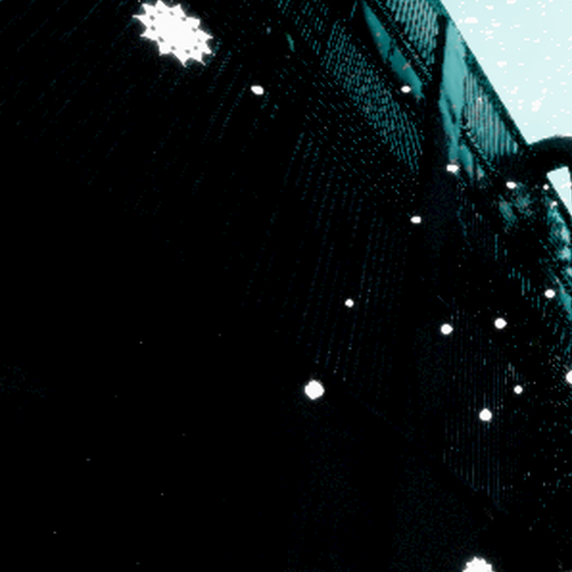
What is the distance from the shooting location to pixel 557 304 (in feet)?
48.6

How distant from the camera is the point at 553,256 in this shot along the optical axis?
15.3 m

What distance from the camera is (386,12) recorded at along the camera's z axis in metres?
11.0

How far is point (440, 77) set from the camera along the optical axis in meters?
11.7

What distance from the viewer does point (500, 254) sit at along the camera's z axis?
12.2 meters

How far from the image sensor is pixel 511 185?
32.7ft

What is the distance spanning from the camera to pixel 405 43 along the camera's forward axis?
37.0 feet

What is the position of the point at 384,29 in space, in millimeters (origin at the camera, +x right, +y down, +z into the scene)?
(1875, -4848, 11012)

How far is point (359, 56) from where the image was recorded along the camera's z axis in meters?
9.66

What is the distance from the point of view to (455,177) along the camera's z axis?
10.9 m

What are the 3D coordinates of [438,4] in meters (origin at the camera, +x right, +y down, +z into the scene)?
(3.44, -6.36, 12.89)

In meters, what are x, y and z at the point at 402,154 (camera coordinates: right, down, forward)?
(1.97, -2.20, 9.91)
